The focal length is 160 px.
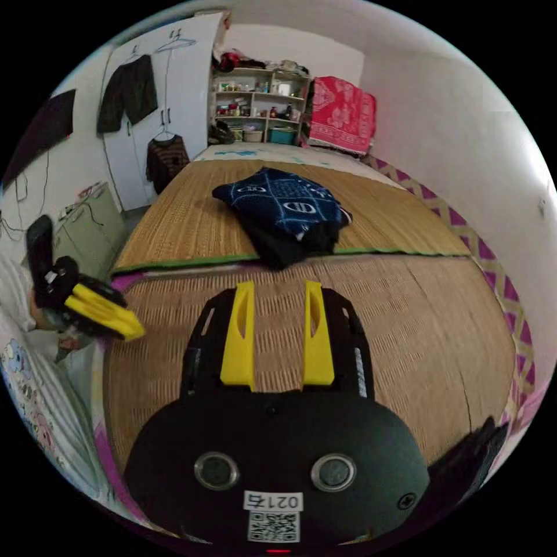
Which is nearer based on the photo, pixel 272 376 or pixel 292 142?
pixel 272 376

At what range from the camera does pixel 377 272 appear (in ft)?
1.268

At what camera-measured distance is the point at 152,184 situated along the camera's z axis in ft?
4.891

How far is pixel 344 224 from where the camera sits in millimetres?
468

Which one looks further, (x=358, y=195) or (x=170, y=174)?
(x=170, y=174)

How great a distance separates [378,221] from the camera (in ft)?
1.878

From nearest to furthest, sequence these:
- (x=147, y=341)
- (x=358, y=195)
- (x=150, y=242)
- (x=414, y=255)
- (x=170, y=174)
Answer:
(x=147, y=341), (x=150, y=242), (x=414, y=255), (x=358, y=195), (x=170, y=174)

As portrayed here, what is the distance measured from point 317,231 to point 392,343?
0.309 meters

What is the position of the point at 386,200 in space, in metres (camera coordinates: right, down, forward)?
(0.648, -0.502, 0.798)

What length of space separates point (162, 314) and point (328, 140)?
8.196ft

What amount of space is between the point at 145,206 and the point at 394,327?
2891mm

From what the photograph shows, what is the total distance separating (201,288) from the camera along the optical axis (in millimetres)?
299

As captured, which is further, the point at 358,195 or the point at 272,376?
the point at 358,195

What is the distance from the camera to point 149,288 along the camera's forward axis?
0.281 m

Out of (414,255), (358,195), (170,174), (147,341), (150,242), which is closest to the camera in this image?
(147,341)

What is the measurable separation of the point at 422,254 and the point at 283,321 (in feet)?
2.059

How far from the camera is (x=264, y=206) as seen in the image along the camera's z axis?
0.409 meters

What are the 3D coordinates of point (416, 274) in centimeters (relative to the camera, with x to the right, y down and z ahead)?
(43.8, -2.7, 41.6)

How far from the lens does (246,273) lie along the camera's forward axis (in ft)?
1.097

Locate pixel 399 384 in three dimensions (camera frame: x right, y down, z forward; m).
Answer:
(0.229, 0.196, 0.225)

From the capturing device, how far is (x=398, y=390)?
0.719 ft

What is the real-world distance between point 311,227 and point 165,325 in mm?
381

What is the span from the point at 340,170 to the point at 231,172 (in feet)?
2.870
